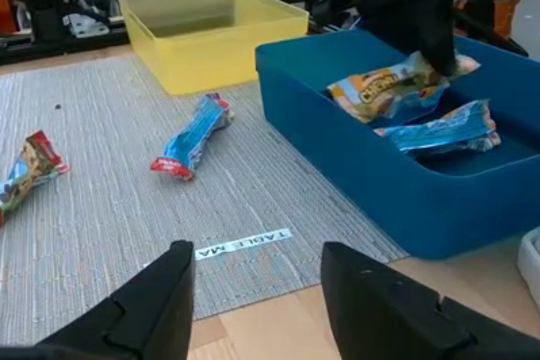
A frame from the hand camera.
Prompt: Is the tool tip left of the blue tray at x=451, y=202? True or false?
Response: true

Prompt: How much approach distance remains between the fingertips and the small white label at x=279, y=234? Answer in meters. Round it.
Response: 0.17

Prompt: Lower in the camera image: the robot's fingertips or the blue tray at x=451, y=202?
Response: the robot's fingertips

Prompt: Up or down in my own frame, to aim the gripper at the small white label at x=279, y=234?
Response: down

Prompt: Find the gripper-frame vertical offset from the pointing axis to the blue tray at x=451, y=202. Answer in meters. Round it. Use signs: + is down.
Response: 0.04

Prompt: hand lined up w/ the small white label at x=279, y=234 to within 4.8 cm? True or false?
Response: false

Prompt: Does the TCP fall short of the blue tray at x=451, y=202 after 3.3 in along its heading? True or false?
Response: true

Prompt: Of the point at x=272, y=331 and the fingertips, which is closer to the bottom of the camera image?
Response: the point at x=272, y=331

